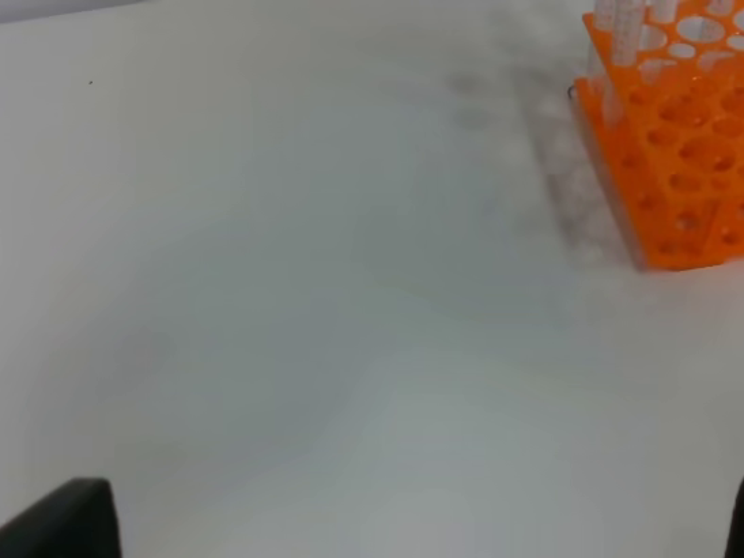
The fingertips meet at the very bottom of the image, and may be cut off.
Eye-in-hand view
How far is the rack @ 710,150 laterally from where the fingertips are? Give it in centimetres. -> Right by 15.0cm.
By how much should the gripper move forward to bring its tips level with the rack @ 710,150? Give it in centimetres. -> Approx. 31.4cm.
